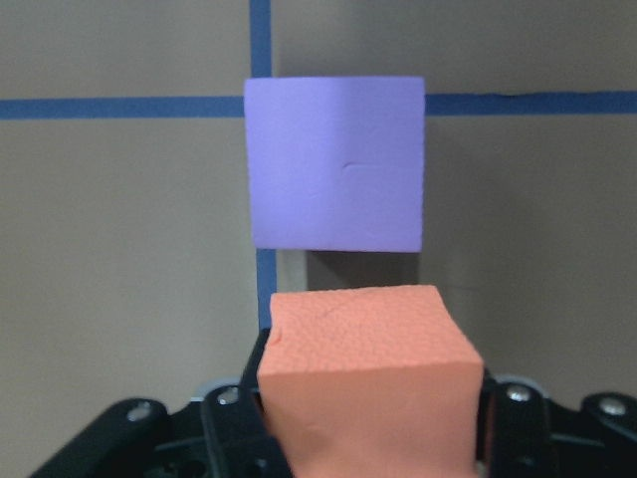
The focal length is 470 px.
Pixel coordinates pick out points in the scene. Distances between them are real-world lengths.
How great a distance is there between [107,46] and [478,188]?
0.625 feet

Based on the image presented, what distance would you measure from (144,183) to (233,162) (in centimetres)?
4.7

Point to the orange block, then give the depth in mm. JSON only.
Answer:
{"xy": [370, 384], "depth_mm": 115}

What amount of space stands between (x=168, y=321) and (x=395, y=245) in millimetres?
142

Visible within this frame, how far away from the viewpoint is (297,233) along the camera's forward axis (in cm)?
16.5

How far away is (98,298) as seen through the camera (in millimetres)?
248

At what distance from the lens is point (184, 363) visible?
249 mm

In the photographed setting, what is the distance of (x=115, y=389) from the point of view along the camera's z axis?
25.6 cm

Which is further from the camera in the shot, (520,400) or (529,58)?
(529,58)

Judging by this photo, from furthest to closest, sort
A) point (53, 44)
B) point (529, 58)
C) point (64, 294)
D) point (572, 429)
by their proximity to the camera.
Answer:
point (64, 294) > point (53, 44) > point (529, 58) > point (572, 429)

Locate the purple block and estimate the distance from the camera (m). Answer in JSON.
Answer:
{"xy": [336, 163], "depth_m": 0.160}

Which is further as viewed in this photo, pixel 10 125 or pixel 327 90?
pixel 10 125

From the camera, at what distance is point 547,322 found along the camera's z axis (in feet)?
0.739

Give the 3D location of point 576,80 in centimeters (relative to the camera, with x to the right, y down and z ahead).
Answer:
(11.1, -7.0, 20.6)

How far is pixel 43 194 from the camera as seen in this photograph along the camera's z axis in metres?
0.241

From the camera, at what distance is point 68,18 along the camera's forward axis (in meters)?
0.225

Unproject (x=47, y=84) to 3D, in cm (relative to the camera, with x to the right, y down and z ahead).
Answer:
(-13.9, -7.6, 23.1)

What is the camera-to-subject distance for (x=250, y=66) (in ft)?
0.720

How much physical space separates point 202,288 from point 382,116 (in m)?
0.136
